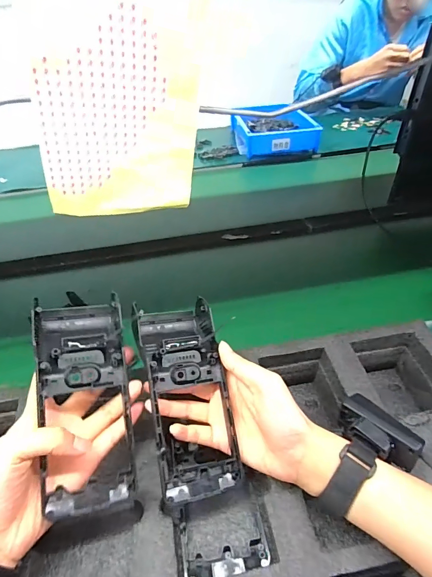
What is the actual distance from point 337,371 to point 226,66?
57.72 inches

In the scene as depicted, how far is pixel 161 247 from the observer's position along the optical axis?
0.75 meters

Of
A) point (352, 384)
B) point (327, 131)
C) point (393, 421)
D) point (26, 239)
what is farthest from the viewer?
point (327, 131)

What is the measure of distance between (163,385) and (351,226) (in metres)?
0.59

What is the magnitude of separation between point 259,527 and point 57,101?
383 millimetres

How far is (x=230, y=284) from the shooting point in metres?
0.77

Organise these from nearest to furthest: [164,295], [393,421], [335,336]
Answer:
[393,421]
[335,336]
[164,295]

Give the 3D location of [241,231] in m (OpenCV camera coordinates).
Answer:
(0.054, -0.118, 0.775)

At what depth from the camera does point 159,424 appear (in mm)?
314

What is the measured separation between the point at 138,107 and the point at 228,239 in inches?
18.84

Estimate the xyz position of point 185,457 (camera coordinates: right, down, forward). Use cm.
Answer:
(-3.1, 17.2, 37.6)

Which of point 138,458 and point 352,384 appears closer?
point 138,458

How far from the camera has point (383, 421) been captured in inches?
12.71

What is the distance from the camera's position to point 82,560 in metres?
0.32

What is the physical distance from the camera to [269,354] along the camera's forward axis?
1.416 ft

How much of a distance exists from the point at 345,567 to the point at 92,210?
1.192 ft

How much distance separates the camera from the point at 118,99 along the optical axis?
28.2 centimetres

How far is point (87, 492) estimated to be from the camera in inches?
11.50

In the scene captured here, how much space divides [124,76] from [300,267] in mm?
587

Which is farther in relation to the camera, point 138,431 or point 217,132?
point 217,132

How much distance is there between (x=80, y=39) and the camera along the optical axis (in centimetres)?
25.0

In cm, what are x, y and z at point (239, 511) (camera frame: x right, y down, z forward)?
(2.1, 20.7, 34.3)

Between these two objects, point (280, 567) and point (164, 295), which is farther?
point (164, 295)
